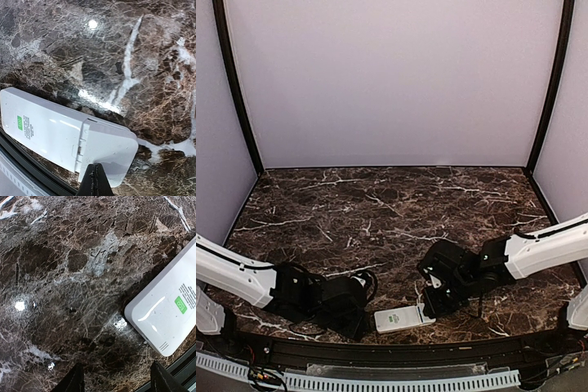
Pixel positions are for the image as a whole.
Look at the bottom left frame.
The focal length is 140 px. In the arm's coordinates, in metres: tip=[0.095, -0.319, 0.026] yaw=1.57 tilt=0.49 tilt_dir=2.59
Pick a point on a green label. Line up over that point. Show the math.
Green label: pixel (180, 304)
Spot straight below the gripper: (112, 359)
Gap right in the picture: about 0.051 m
Gap up in the picture: about 0.045 m
Picture right, in the arm's axes = (cos(yaw), sin(yaw)) = (cos(1.57), sin(1.57)) = (0.001, 1.000)
Picture up, in the arm's axes = (-sin(yaw), cos(yaw)) = (-1.000, 0.001)
Move = gap right * picture right + gap up * picture up = 0.051 * (0.001, 1.000) + 0.045 * (-1.000, 0.001) = (-0.045, 0.051) m
New position = tip + move = (0.095, -0.319) + (-0.045, 0.051) = (0.050, -0.268) m
Distance to move = sqrt((-0.045)^2 + 0.051^2) = 0.068 m
Lined up to begin with (within 0.02 m)? 0.068 >= 0.02, so no
